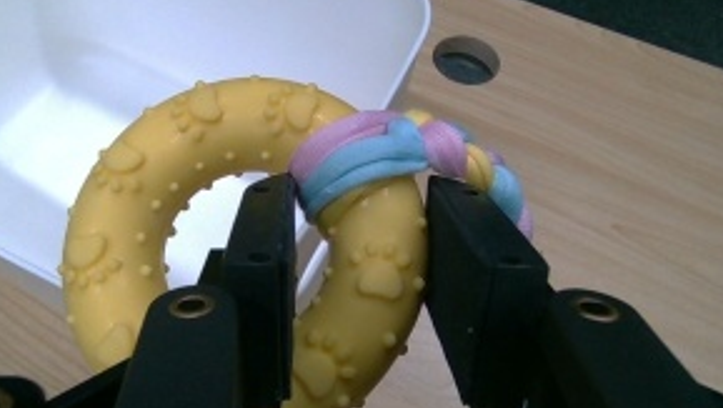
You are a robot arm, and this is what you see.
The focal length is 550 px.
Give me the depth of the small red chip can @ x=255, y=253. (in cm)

No small red chip can in view.

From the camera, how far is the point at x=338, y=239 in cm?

9.7

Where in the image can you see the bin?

x=98, y=16

